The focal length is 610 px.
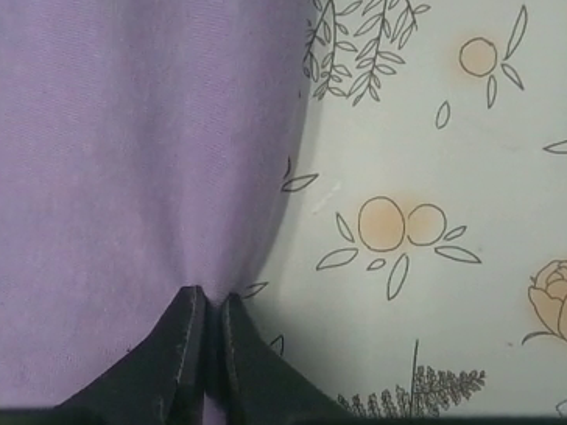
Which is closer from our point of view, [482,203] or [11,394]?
[482,203]

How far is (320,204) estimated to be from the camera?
149 mm

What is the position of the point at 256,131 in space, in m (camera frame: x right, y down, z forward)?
(-0.007, -0.019, 0.146)

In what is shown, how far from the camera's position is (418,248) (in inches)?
5.69

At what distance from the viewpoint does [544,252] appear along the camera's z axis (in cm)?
14.0

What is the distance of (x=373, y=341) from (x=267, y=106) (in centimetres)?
6.1

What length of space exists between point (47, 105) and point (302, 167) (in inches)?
2.80

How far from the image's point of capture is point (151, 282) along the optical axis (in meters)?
0.153

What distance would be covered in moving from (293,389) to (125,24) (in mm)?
108

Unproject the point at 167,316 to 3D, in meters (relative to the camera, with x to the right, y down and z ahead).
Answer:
(-0.023, 0.021, 0.119)

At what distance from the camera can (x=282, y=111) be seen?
148 mm

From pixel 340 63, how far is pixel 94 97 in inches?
2.49

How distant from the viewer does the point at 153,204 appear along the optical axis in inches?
6.02

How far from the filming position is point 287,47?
147 millimetres

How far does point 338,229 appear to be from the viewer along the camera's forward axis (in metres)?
0.148

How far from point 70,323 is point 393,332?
0.083 meters

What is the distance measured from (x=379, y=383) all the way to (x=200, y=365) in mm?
47

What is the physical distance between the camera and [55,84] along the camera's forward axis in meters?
0.159

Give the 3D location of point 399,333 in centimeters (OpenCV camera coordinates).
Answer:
(2.7, 2.8, 14.5)
